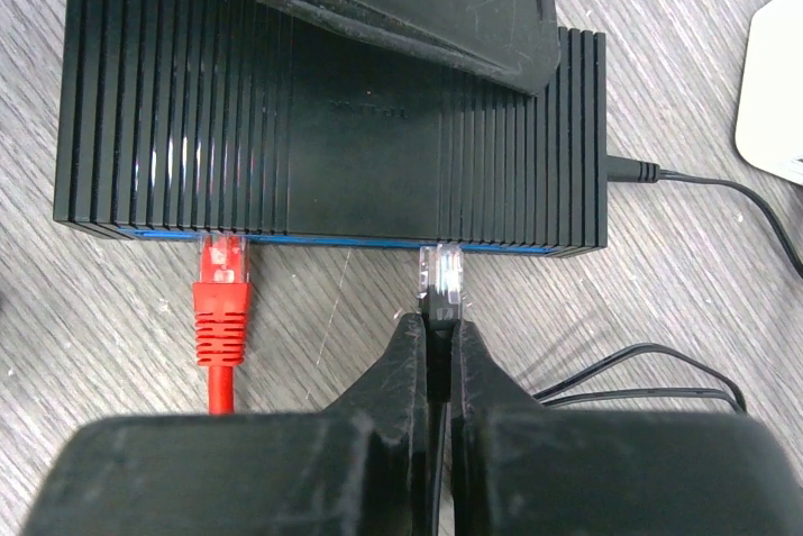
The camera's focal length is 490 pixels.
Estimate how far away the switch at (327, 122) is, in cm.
12.2
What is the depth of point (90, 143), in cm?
10.9
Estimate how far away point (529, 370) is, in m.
0.16
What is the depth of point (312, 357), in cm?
14.4
